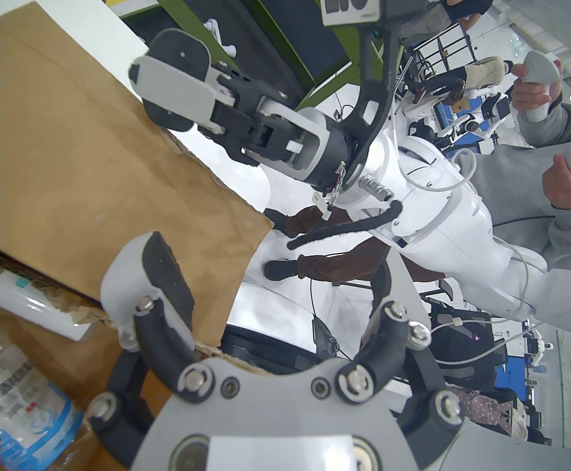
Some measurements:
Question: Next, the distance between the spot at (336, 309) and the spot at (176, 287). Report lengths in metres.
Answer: 1.627

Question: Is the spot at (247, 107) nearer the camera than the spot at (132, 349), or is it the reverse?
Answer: spot at (132, 349)

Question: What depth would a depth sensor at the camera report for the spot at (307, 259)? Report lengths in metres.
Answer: 1.063

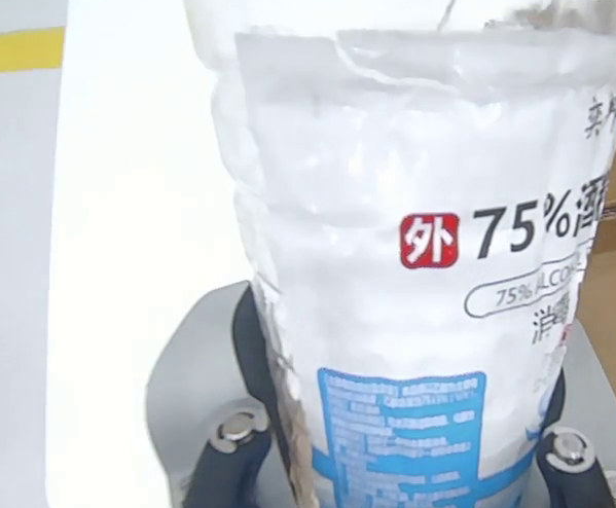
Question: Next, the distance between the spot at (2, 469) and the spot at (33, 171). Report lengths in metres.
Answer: 0.667

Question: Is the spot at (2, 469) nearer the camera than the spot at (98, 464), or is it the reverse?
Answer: spot at (98, 464)

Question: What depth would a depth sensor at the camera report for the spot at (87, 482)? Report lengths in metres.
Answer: 0.476

